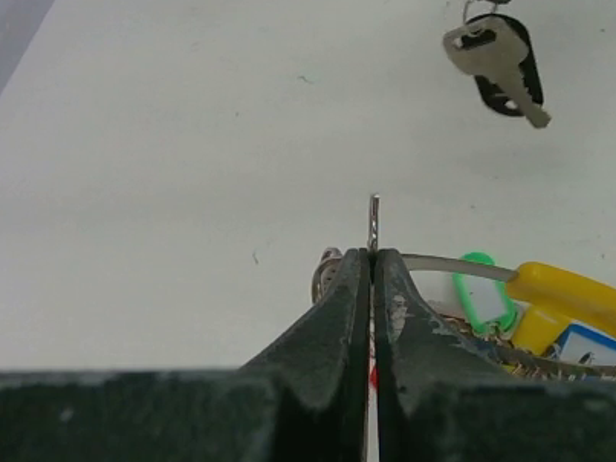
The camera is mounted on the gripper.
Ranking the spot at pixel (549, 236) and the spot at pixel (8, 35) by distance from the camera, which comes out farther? The spot at pixel (8, 35)
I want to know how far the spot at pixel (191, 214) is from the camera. 41.7cm
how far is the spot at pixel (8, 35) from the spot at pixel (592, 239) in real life 64.8cm
